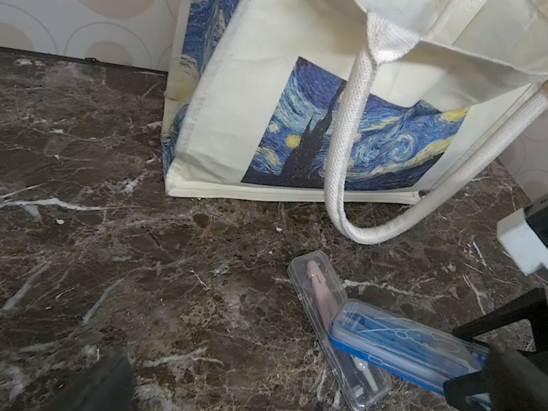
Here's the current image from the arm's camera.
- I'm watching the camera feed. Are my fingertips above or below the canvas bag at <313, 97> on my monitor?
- below
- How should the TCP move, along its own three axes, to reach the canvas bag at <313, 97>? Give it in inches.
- 0.2in to the right, 0.3in up, 8.3in forward
